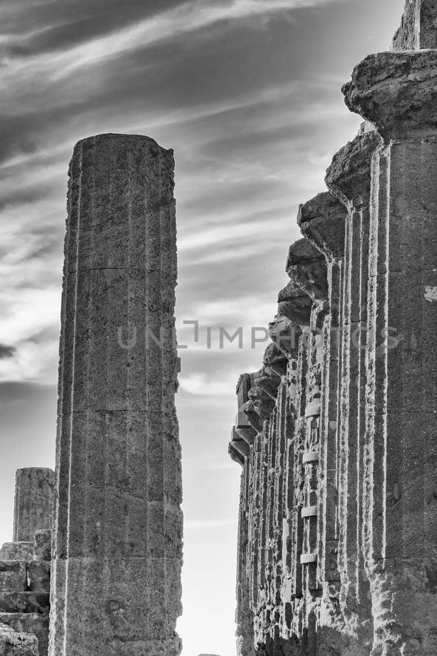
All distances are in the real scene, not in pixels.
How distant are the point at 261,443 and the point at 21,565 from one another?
25.4 ft

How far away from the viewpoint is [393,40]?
16.3 m

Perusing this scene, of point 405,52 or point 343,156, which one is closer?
point 405,52

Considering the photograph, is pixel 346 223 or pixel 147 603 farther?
pixel 346 223

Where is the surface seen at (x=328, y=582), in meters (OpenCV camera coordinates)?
(1.46, 3.38, 17.18)

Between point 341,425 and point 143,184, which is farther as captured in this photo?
point 341,425

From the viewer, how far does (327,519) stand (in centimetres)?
1744

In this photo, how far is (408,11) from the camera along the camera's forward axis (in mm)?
14853

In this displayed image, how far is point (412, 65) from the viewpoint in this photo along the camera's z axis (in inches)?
530

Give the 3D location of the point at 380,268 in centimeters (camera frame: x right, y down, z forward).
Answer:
(165, -61, 1325)

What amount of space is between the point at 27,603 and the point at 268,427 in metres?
7.68

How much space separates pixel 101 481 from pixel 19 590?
38.1 ft

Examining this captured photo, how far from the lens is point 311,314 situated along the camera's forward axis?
70.8ft

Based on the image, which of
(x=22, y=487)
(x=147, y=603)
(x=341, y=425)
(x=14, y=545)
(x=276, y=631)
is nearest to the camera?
(x=147, y=603)

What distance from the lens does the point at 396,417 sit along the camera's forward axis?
12755 mm

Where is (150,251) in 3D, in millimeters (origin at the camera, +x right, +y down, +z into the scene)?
(-672, -757, 12911)

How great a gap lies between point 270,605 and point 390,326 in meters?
12.8

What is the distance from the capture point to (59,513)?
12.4 meters

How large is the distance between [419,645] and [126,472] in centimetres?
319

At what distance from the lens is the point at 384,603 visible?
12.4 metres

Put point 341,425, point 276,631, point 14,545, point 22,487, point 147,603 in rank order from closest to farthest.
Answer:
point 147,603 → point 341,425 → point 276,631 → point 14,545 → point 22,487

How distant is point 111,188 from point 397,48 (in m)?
4.57

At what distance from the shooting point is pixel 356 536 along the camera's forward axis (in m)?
14.9
